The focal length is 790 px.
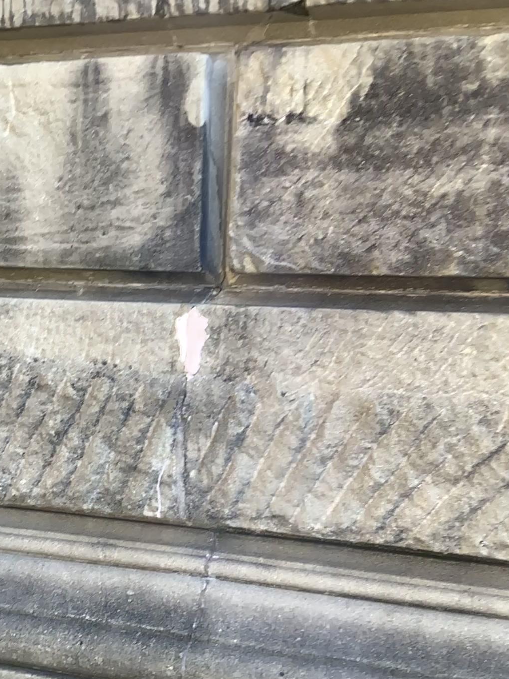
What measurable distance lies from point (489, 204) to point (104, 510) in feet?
3.21

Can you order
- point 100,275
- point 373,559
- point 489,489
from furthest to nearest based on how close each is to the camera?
point 100,275 → point 373,559 → point 489,489

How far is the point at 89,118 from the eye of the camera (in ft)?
5.42

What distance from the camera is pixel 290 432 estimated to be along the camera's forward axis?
1.55 meters

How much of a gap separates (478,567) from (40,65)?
137cm

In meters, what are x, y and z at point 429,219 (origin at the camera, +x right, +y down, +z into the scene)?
(0.32, -0.22, 1.49)

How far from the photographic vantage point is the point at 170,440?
1.61 m

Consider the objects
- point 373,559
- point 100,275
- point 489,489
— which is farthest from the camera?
point 100,275

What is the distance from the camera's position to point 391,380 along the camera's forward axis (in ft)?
4.98

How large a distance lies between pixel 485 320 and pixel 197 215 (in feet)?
1.97

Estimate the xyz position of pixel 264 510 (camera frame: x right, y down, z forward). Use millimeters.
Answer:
(20, 338, 1564)

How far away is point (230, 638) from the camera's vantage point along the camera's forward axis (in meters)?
1.53

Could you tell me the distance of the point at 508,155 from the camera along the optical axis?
4.76ft

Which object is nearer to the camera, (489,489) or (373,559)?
(489,489)

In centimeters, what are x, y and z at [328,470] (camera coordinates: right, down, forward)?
(14, 25, 153)

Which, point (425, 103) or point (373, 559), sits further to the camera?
point (373, 559)

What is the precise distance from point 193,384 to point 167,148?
1.58 feet

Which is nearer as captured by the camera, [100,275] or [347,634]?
[347,634]

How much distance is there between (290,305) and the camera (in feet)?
5.24

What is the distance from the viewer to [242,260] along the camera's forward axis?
1.61 m

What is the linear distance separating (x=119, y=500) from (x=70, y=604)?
0.23 meters

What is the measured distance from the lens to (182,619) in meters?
1.57

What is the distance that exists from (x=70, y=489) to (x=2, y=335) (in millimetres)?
366
